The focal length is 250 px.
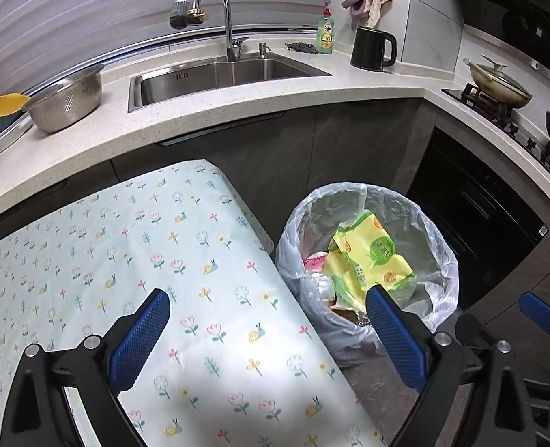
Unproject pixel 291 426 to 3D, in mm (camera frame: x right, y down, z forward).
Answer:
(17, 190, 177)

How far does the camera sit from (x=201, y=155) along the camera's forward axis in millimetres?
530

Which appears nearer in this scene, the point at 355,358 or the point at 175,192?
the point at 355,358

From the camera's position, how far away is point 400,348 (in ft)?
0.252

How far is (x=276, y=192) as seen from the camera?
748mm

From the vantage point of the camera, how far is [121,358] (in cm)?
6.3

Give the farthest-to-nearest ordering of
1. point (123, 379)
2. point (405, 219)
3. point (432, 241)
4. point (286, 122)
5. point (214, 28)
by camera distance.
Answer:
point (214, 28)
point (286, 122)
point (405, 219)
point (432, 241)
point (123, 379)

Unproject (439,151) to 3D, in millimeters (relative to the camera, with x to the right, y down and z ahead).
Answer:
(645, -274, 793)

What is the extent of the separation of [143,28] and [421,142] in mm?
1203

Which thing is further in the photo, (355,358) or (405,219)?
(405,219)

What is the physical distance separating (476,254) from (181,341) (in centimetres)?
107.3

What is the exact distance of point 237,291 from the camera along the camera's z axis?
273 mm

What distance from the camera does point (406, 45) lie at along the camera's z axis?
695 mm

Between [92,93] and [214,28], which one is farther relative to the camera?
[214,28]

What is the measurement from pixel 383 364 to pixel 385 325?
1007mm

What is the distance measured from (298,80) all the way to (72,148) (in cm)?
57.3

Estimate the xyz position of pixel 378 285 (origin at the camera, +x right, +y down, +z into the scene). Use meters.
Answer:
(0.049, 0.029, 0.108)

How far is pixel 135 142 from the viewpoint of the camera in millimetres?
416

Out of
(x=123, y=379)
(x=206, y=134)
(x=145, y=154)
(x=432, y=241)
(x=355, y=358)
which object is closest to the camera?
(x=123, y=379)

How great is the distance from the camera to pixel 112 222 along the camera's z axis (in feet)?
1.099

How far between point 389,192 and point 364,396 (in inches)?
32.83

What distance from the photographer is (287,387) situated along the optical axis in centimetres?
20.4

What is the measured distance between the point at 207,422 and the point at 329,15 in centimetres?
126.7
